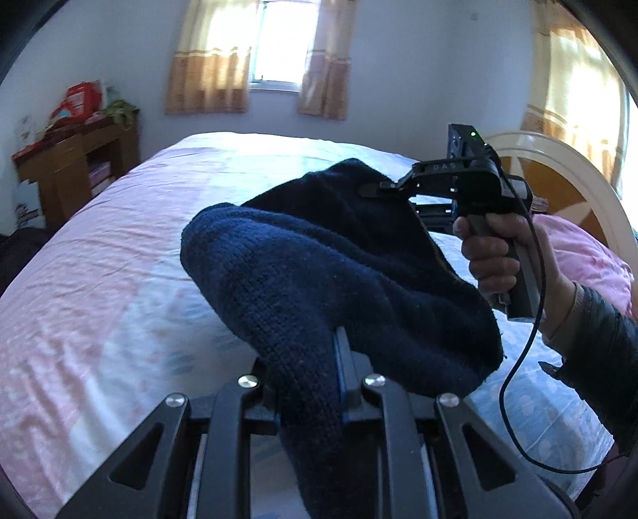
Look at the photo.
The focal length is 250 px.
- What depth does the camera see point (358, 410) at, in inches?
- It's 2.6 inches away.
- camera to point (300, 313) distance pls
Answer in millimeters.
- Around 97 millimeters.
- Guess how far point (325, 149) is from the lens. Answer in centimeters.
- 88.4 centimeters, roughly.
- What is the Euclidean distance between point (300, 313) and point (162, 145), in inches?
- My estimate is 89.5 inches.
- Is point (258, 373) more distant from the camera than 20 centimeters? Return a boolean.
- false
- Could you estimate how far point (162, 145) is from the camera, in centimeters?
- Roughly 160.2 centimeters from the viewpoint.
